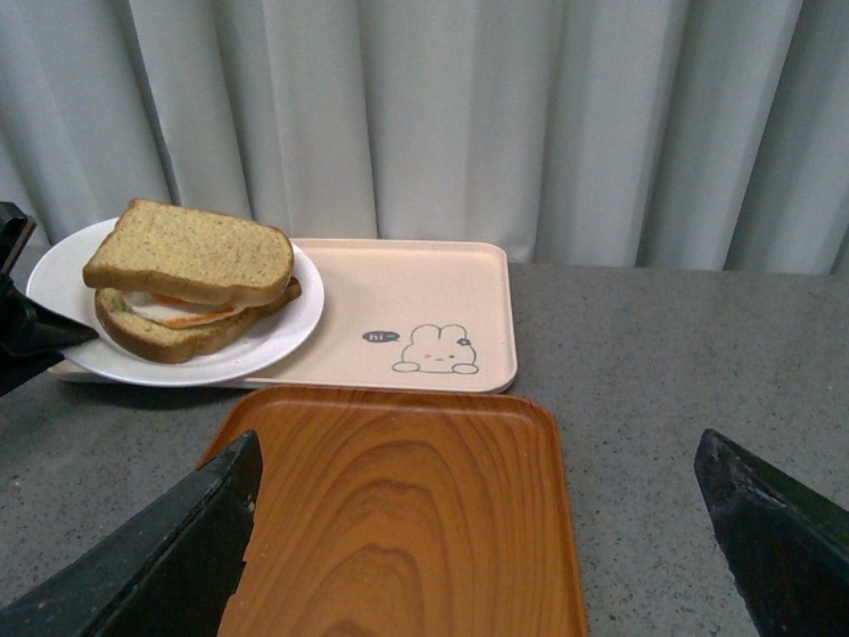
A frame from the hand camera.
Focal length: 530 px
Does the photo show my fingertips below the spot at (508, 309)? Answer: Yes.
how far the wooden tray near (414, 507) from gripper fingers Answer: I estimate 9.3 inches.
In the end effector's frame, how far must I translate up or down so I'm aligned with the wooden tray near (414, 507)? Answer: You'd move 7.3 inches down.
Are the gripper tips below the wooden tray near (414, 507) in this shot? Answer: No.
